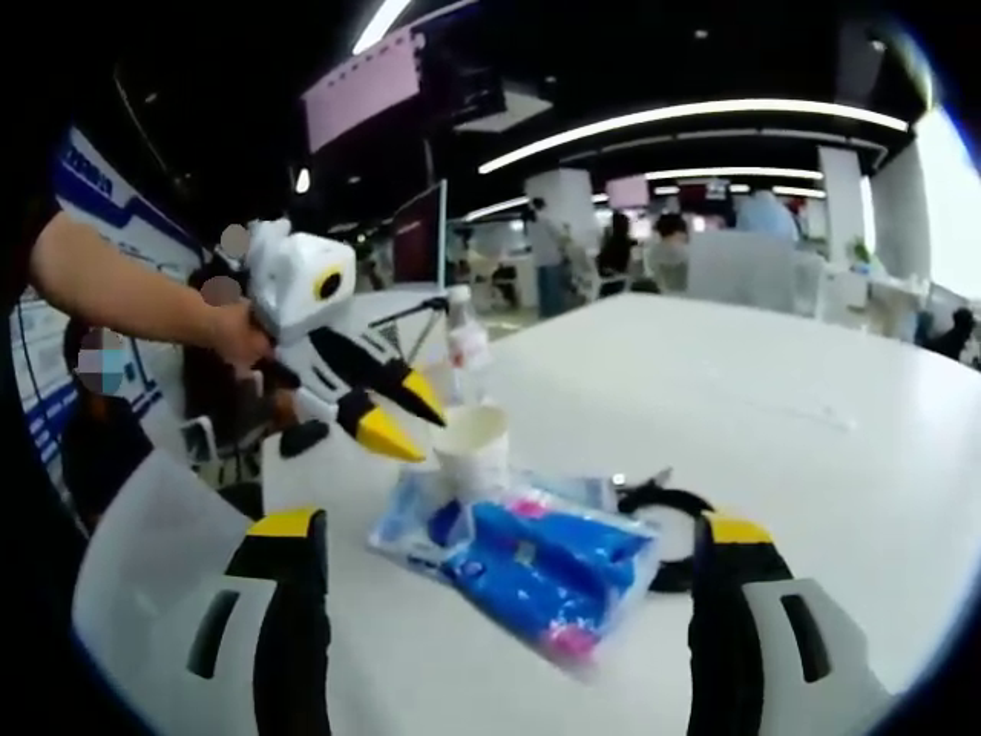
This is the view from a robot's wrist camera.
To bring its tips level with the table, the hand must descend 126 mm.
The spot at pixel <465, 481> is 57 mm above the table.
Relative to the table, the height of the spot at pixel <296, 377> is 172 mm.
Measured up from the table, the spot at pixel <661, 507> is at 0 mm.
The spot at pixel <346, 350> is 174 mm above the table.
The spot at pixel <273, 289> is 236 mm above the table.
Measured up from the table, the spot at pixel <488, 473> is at 60 mm.
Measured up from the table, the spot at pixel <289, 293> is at 230 mm.
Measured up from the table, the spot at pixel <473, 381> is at 42 mm.
